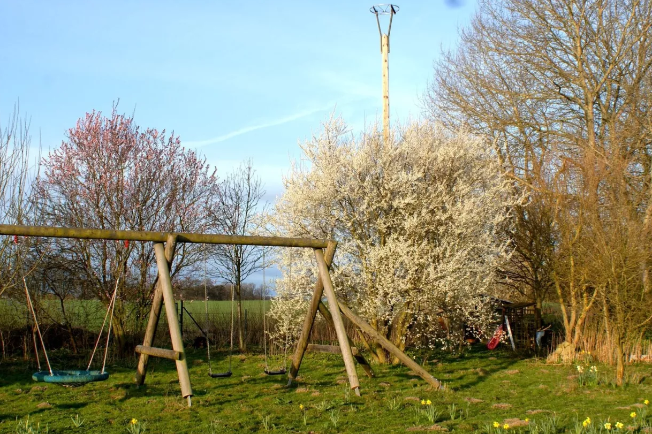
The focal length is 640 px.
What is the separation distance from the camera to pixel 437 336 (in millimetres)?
13890

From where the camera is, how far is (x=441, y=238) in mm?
11832

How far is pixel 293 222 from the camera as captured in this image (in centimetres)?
1206

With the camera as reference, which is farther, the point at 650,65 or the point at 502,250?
the point at 650,65

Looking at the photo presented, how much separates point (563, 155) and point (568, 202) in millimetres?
1678

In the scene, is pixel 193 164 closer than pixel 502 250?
No

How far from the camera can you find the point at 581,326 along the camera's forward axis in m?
13.1

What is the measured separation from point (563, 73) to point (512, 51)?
60.0 inches

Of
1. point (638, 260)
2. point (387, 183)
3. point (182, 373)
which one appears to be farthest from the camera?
point (387, 183)

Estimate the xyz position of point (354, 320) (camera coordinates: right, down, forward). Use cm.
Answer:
(39, 144, 887)

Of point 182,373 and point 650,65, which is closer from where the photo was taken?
point 182,373

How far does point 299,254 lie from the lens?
12200 millimetres

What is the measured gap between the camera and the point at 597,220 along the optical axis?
10.4 metres

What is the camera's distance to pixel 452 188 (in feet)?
40.2

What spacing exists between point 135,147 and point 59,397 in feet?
24.3

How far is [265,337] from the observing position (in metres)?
15.7

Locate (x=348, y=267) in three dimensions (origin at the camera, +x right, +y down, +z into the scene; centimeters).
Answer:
(40, 92, 1162)

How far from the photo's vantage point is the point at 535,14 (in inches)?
666

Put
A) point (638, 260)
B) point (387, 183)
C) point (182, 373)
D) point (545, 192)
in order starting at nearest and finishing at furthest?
point (182, 373)
point (638, 260)
point (387, 183)
point (545, 192)

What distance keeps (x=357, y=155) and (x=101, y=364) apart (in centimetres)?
657

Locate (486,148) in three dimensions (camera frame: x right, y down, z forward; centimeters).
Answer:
(349, -149, 1403)

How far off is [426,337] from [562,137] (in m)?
6.54

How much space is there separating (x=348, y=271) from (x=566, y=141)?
25.5 feet
